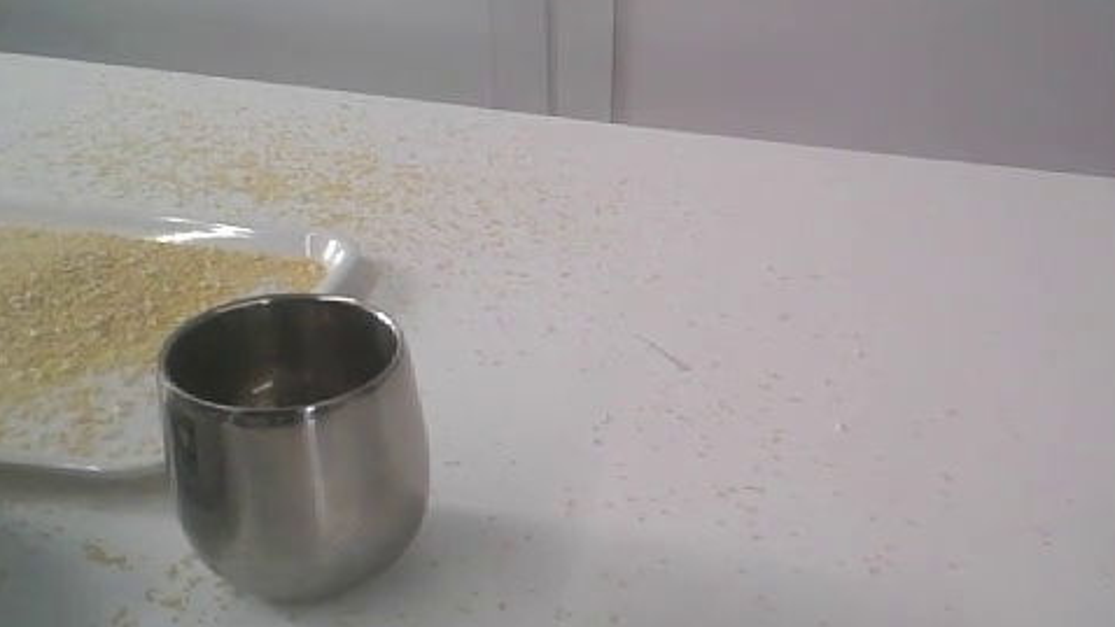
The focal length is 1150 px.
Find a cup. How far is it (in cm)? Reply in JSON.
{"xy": [295, 434], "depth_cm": 32.8}
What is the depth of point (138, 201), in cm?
59.5
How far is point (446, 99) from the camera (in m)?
1.099
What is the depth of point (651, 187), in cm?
64.8
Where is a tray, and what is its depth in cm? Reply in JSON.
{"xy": [129, 451], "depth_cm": 42.0}
